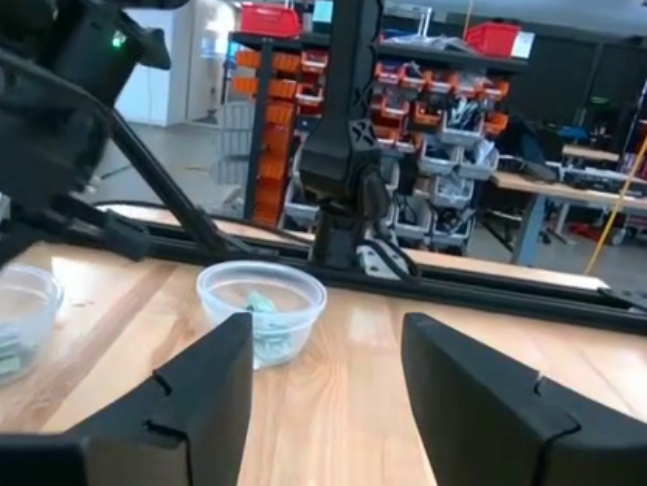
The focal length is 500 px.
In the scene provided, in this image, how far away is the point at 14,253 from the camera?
0.30 metres

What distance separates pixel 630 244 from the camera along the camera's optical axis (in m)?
4.14

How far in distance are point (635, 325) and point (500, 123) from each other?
5.183 feet

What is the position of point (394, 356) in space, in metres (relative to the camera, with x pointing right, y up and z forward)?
(0.060, -0.098, 0.440)

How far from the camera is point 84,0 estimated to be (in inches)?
11.08

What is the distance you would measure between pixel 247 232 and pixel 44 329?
38.2cm

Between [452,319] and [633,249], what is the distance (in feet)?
13.51

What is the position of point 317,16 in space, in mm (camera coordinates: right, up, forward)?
(-36, 1011, 2242)

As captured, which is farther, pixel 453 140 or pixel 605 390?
pixel 453 140

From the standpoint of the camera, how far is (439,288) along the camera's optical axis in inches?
22.26

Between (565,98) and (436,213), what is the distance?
2239 mm

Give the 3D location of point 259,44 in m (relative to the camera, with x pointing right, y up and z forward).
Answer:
(-0.315, 0.959, 2.400)

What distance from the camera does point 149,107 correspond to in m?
4.62

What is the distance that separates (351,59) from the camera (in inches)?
19.18

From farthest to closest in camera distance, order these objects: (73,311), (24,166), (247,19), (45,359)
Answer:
(247,19)
(73,311)
(45,359)
(24,166)

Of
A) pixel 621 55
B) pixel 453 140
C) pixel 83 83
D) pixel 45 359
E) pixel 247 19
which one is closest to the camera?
pixel 83 83

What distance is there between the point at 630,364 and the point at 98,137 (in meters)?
0.51

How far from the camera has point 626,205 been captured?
1.96m

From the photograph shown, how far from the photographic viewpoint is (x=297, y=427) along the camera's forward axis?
0.33 meters

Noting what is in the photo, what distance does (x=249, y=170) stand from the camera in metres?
2.53

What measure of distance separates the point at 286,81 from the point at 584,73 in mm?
2493

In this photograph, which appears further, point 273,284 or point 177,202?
point 177,202

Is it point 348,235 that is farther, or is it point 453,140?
point 453,140
